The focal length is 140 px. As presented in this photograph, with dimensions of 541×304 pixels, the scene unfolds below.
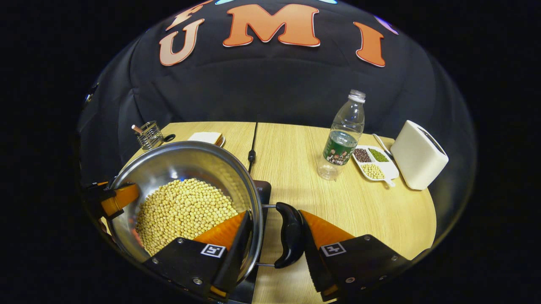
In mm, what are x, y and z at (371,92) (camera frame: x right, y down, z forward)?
(478, -339, 442)

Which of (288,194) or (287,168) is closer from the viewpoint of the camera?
(288,194)

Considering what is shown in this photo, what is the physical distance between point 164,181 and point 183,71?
1.779ft

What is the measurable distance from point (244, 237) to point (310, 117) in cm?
61.2

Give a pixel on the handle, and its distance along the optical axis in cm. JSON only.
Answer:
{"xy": [290, 240], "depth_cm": 9.3}

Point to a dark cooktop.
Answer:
(262, 188)

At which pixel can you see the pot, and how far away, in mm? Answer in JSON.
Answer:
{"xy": [186, 162], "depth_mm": 220}

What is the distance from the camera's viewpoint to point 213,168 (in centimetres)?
21.3

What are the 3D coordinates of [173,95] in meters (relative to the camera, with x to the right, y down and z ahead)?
(-0.492, -0.338, 0.481)

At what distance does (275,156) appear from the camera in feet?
1.297

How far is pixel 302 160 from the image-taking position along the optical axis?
0.384 meters

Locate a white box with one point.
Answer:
[418,154]

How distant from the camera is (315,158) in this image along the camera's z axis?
0.391m

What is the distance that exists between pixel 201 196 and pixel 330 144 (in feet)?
0.920

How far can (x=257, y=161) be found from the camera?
0.373 meters

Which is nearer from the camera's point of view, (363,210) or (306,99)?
(363,210)

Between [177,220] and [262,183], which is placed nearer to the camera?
[177,220]

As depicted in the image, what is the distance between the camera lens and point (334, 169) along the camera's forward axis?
29.7 cm

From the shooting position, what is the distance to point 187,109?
0.560 metres

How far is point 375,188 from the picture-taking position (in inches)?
11.27

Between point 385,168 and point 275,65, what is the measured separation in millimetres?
574
